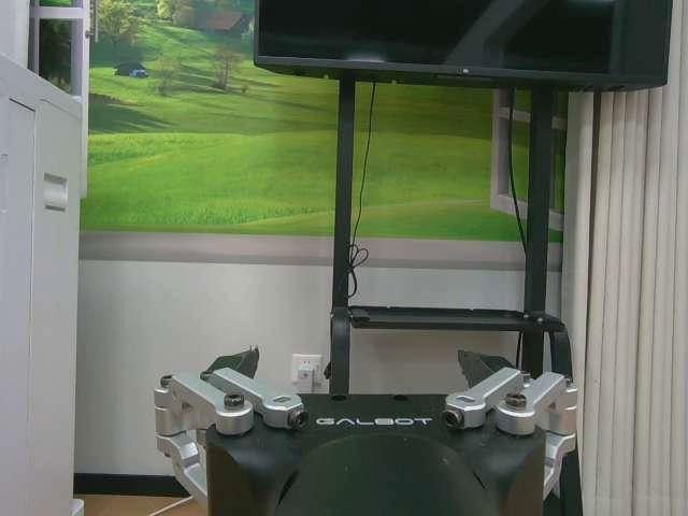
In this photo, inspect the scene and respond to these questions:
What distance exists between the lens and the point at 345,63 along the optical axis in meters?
0.931

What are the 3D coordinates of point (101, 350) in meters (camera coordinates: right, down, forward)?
(-0.682, 0.256, 1.201)

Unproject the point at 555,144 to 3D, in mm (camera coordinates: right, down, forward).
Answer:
(613, -333, 1180)

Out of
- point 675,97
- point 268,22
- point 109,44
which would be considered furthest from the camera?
point 109,44

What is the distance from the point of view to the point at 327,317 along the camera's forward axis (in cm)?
120.1

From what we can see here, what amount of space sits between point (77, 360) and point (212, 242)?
51.9cm

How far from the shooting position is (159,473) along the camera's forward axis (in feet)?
3.979

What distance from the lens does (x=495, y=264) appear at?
1.197 metres

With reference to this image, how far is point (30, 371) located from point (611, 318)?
1314mm

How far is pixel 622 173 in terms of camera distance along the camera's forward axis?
3.457ft

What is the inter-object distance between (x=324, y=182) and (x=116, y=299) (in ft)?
2.233

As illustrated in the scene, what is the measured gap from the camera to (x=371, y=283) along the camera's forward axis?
1200 mm

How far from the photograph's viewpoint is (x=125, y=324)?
1199 millimetres

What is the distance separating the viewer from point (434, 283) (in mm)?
1199

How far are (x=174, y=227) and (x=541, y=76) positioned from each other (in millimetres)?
1012

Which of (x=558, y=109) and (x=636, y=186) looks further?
(x=558, y=109)

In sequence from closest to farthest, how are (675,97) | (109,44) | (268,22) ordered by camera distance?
1. (268,22)
2. (675,97)
3. (109,44)

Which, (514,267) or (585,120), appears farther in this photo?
(514,267)

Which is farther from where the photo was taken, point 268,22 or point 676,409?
point 676,409

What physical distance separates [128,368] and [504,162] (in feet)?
4.024

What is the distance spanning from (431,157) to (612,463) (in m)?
0.927

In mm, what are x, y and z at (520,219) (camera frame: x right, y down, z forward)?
(517, -120, 1189)

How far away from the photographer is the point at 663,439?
106.1 cm
